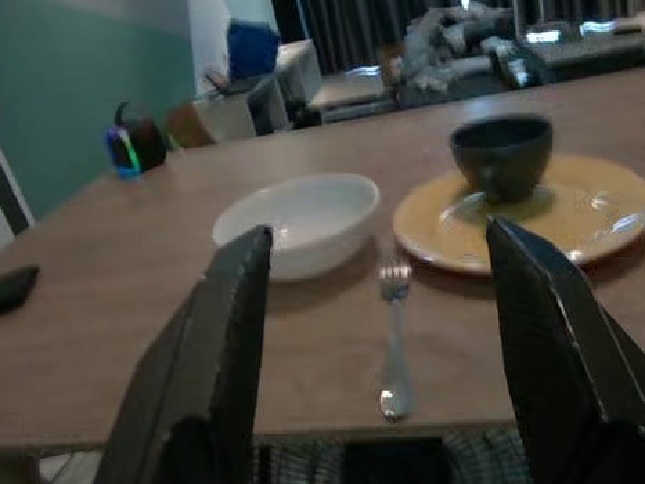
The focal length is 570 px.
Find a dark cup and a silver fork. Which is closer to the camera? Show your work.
Dark cup: at (501, 162), depth ≈ 51.7 cm
Silver fork: at (396, 390), depth ≈ 37.3 cm
Compare the depths: 37.3 < 51.7
Closer to the camera: silver fork
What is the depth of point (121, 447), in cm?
6.5
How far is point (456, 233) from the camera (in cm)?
52.0
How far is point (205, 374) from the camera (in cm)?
7.2
